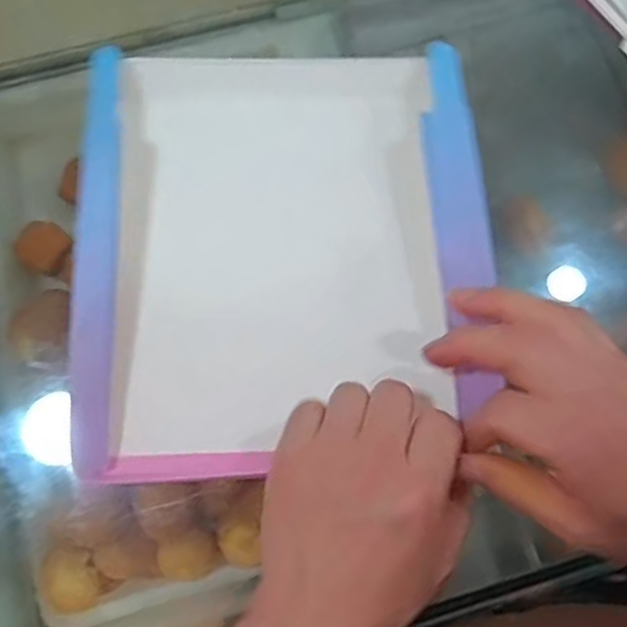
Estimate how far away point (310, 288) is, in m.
0.398
